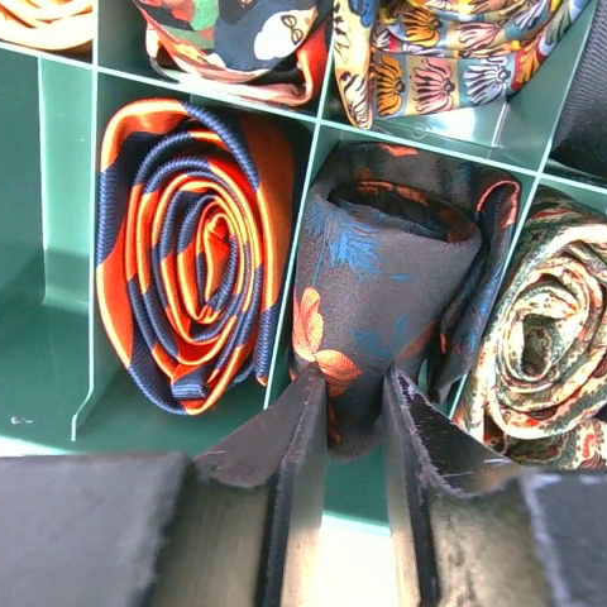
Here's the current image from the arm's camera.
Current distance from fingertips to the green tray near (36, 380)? 0.119 m
